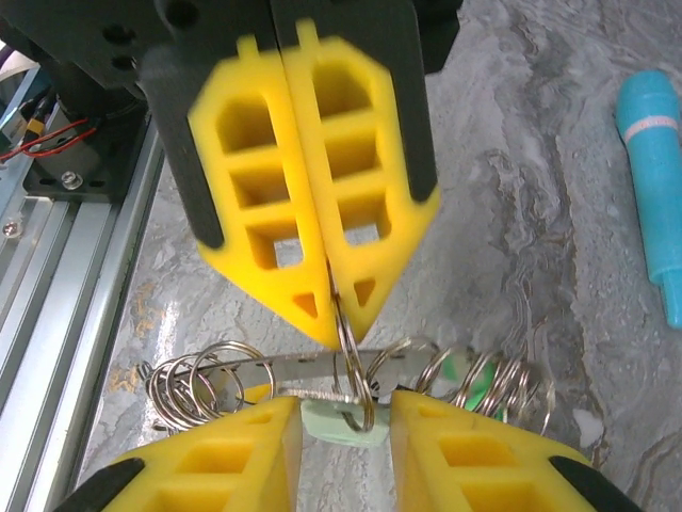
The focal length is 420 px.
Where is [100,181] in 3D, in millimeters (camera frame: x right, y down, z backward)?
(-178, -55, -304)

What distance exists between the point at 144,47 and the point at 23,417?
238 millimetres

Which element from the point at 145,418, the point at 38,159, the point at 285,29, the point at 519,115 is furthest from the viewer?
the point at 519,115

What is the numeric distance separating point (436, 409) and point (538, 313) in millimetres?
236

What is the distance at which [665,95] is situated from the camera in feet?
1.131

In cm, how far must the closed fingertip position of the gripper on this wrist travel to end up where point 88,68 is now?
9.8

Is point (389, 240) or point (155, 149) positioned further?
point (155, 149)

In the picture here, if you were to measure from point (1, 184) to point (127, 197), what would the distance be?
9.2cm

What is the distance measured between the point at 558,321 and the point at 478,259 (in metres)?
0.068

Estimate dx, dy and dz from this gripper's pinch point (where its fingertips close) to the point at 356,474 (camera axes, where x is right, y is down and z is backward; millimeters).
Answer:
(7, 85, -136)

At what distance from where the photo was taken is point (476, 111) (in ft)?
1.255

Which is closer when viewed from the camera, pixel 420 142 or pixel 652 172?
pixel 420 142

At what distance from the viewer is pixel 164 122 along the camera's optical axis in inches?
3.11

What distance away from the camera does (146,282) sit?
27.6cm

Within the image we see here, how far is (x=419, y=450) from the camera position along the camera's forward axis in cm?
6.6

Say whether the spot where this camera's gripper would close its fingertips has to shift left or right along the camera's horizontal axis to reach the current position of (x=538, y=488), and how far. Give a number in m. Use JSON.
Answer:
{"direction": "right", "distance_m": 0.026}

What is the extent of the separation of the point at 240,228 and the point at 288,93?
0.028 m

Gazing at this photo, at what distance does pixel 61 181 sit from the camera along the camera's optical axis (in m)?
0.300

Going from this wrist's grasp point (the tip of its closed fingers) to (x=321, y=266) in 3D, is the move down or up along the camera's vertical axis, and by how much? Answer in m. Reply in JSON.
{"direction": "up", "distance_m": 0.033}

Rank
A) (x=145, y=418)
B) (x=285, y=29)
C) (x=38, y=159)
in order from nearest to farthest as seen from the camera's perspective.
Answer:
1. (x=285, y=29)
2. (x=145, y=418)
3. (x=38, y=159)

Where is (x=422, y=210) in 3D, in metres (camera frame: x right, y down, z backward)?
(0.017, -0.009, -0.086)

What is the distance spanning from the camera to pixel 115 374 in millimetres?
245

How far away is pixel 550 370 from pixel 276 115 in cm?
25.9

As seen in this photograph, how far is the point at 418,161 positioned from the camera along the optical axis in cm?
8.4

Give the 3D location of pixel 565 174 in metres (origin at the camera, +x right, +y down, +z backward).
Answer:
(0.190, -0.070, -0.352)

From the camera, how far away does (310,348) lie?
0.262m
